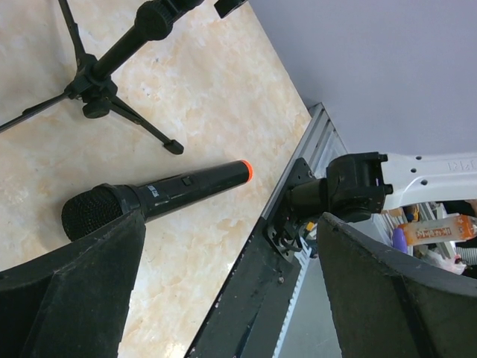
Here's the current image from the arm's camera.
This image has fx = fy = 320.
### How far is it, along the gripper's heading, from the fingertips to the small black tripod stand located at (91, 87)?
15.2 cm

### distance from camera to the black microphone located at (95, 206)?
24.3 cm

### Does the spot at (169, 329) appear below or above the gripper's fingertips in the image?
below

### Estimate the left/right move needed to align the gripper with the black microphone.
10.0 cm left

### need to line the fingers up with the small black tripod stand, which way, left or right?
left

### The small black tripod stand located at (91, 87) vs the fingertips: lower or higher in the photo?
higher

